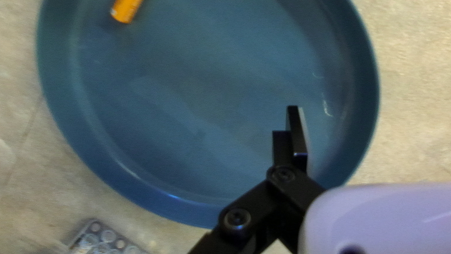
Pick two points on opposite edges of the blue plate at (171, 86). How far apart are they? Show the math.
Physical span ≈ 24.9 cm
Edge pixels: (42, 84), (377, 84)
Span in pixels = 377 - 42 = 335 px
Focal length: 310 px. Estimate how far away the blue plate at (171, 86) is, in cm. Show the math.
Distance from the camera = focal length · physical span / span in pixels = 310 · 24.9 / 335 = 23.0 cm
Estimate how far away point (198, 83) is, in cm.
24.1
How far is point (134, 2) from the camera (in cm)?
21.5
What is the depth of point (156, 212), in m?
0.277
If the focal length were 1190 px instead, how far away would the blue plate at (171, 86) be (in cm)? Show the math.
Distance from the camera = focal length · physical span / span in pixels = 1190 · 24.9 / 335 = 88.5 cm
